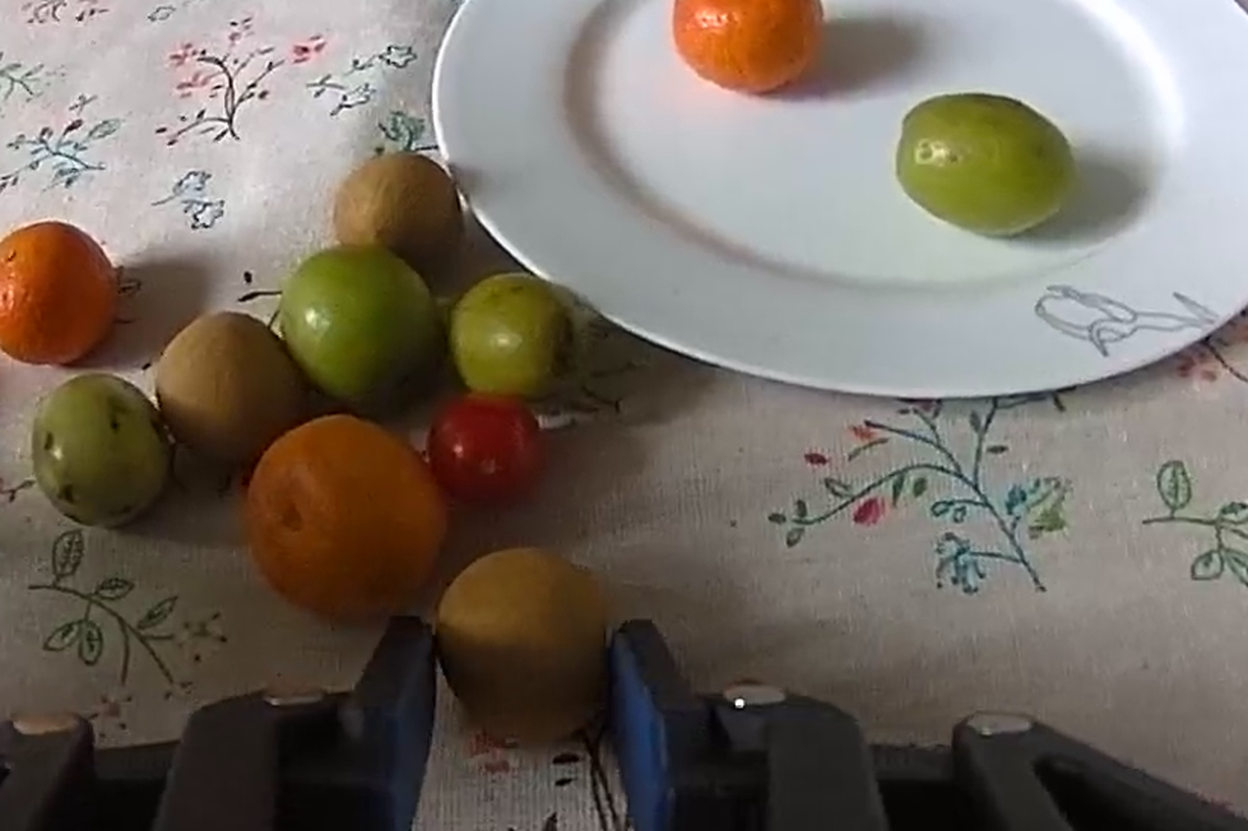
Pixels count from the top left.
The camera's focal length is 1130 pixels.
Question: Sliding the brown kiwi away from the mandarin @ (748, 20)? Push it left or right, as the camera sees it?
(1) left
(2) right
Answer: (1) left

Question: Interpolating halfway from the mandarin @ (748, 20) toward the green fruit @ (981, 159), is the new point to the right or left of where you started?
(1) right
(2) left
Answer: (1) right

Question: If this photo were flipped top-to-bottom, on which side of centre would the green fruit @ (981, 159) be: right or left?
(1) right
(2) left
Answer: (1) right

Question: If the white plate @ (1183, 258) must end up exactly halfway across the photo, which way does it travel, left or right?
(1) left
(2) right
Answer: (1) left

Question: Subtracting the camera distance of the mandarin @ (748, 20) from that of the brown kiwi, is the result negative or positive?
(1) negative
(2) positive
Answer: (1) negative

Question: If the lens is focused on the mandarin @ (748, 20), should I tell the photographer to turn the focus farther or nearer to sharpen the brown kiwi?
(1) nearer
(2) farther
Answer: (1) nearer

